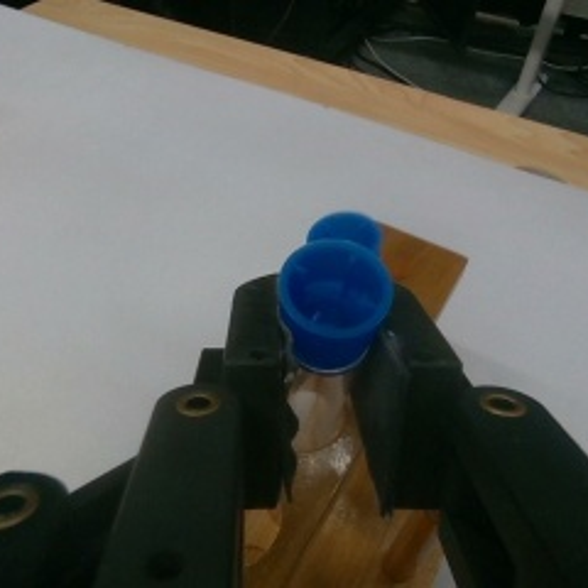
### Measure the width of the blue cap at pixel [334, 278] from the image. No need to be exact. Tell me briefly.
Close to 18 millimeters.

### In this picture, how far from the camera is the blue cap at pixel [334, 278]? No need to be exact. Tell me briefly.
I'd estimate 91 millimeters.

